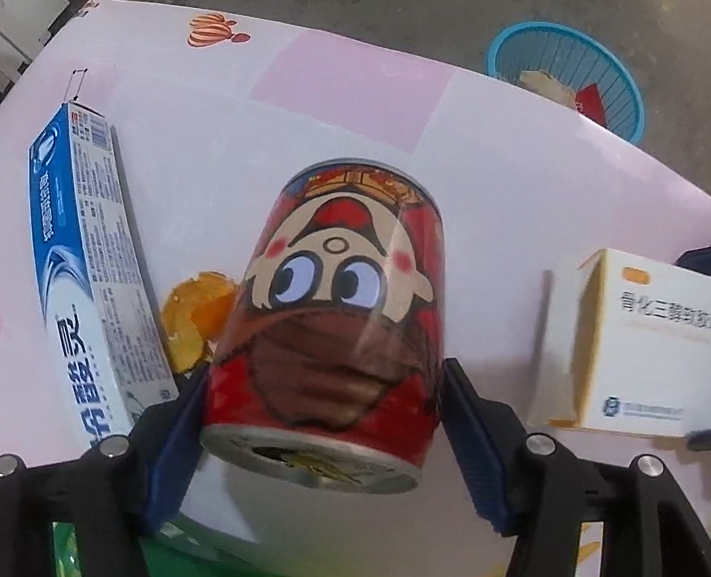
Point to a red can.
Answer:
[340,308]

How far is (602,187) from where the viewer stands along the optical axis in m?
0.174

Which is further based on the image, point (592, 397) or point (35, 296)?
point (35, 296)

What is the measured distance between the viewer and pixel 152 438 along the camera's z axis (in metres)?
0.075

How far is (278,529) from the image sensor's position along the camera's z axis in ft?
0.534

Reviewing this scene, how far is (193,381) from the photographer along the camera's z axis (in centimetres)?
9.7

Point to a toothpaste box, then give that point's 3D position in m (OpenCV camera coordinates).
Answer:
(91,276), at (-0.115, -0.004, 0.150)

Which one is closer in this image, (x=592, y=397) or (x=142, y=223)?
(x=592, y=397)

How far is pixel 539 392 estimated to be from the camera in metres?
0.142

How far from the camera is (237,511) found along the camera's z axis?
16.6cm

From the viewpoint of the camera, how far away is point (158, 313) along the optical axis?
18.6 cm

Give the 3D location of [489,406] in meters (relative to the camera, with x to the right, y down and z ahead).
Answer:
(0.033, 0.029, 0.093)

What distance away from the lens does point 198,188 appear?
195 mm

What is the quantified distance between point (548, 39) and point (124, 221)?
0.651 m

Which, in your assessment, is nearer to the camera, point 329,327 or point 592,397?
point 329,327

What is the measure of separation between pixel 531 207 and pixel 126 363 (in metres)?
0.194

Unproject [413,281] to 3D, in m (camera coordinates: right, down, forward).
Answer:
(0.015, -0.002, 0.103)

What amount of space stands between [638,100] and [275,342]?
63.9 centimetres

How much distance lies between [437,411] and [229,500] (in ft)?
0.407
